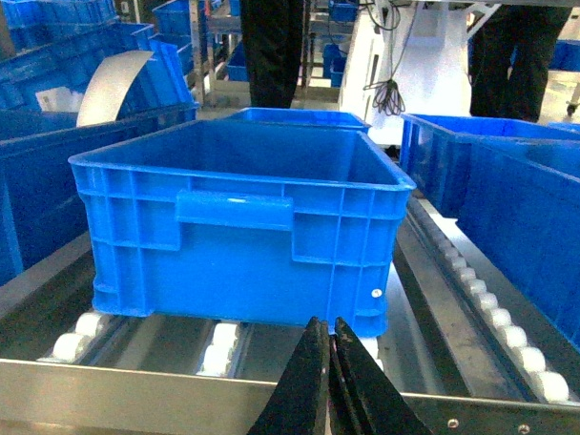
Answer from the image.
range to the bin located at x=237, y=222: 33.8 cm
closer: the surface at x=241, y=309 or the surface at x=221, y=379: the surface at x=221, y=379
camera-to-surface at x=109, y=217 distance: 36.2 cm
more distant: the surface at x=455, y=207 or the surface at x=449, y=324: the surface at x=455, y=207
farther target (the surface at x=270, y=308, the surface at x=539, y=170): the surface at x=539, y=170
